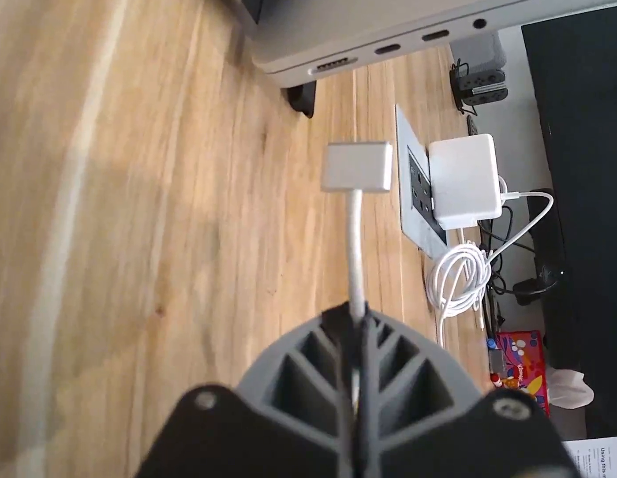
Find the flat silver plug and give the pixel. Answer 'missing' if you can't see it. (358, 166)
